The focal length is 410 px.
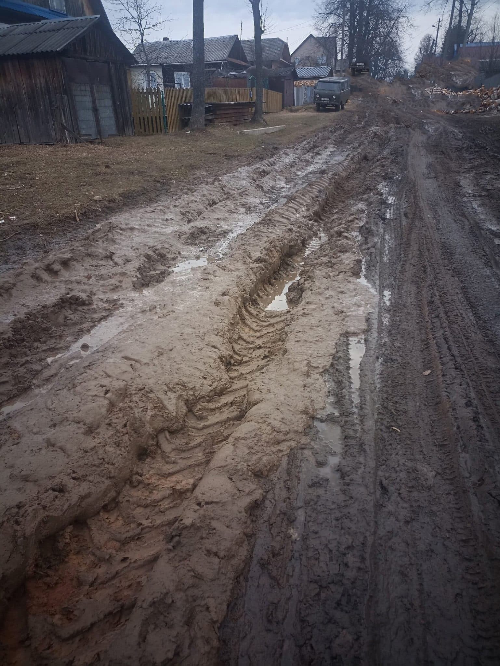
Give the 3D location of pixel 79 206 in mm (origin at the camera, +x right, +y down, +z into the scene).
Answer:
(-3231, -2395, 7676)

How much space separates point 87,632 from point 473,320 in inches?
184

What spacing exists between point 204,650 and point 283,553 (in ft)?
2.19

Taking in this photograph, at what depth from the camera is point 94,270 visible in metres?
5.78

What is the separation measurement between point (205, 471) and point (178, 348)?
1532mm

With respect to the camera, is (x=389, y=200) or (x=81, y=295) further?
(x=389, y=200)

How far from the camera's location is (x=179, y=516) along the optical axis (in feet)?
8.79

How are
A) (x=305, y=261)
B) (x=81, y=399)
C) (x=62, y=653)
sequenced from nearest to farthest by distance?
(x=62, y=653) < (x=81, y=399) < (x=305, y=261)

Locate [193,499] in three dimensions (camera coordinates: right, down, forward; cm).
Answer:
(-38, 113, 275)

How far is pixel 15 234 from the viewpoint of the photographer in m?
6.39

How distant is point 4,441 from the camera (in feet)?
10.3

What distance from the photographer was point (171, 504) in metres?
2.81

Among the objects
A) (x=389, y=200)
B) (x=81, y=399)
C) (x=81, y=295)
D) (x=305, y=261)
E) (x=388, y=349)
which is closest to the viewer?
(x=81, y=399)

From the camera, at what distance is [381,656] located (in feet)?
6.53

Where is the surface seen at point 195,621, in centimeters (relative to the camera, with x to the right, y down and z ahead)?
(-28, 150, 211)

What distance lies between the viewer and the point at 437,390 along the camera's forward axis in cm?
375

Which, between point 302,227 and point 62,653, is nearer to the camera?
point 62,653

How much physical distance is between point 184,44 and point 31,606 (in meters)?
46.7

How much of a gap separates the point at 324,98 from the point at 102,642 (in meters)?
33.5

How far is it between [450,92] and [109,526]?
47.0 m

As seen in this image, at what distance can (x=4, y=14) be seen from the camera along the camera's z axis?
65.0 ft

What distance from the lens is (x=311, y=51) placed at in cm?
6750

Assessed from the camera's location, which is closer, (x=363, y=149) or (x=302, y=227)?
(x=302, y=227)
